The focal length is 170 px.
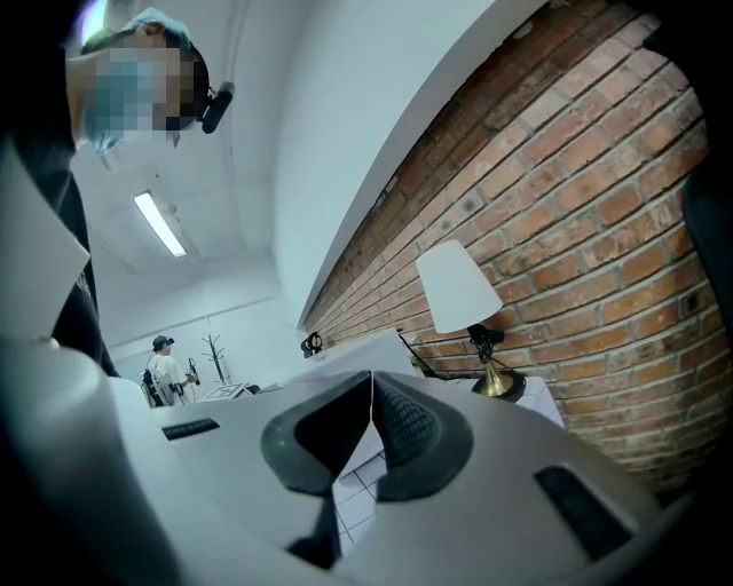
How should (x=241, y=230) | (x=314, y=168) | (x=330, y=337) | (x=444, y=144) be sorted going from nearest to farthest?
(x=444, y=144) → (x=314, y=168) → (x=330, y=337) → (x=241, y=230)

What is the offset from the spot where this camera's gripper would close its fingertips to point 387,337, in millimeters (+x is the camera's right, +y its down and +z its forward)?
(47, 65, 308)

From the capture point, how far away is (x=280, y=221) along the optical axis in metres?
1.685

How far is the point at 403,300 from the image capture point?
675mm

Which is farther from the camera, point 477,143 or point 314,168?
point 314,168

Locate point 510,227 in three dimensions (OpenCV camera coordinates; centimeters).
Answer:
(31.0, -13.8, 31.5)

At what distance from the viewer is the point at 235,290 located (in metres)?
2.672

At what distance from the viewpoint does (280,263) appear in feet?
8.019

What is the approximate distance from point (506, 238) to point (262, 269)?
3588 millimetres

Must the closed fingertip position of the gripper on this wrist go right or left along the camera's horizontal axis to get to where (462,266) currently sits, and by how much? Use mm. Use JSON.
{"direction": "right", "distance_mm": 190}

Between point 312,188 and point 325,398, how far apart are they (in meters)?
0.949

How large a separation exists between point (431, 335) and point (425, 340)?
3.9 cm

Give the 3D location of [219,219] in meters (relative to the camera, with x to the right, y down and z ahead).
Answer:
(-2.156, -0.990, 1.898)

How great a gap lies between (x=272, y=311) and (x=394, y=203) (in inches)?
119.39

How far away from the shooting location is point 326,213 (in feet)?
2.341

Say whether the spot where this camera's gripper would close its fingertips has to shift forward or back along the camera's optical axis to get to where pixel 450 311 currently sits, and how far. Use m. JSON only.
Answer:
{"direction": "forward", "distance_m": 0.221}

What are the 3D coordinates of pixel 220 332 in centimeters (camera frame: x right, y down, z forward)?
(-255.4, 74.2, 235.0)

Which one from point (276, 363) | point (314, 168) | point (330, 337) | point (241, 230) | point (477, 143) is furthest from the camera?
point (276, 363)

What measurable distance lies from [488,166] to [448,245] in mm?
224

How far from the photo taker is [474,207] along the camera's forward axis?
369mm

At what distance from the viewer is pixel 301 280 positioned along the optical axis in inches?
56.23

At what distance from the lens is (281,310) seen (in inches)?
115.20

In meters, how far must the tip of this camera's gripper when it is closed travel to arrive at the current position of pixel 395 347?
0.329

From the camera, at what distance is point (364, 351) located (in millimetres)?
376

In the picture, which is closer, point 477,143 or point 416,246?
point 477,143

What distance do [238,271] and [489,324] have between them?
3.701 meters

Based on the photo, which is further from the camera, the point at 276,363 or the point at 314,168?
the point at 276,363
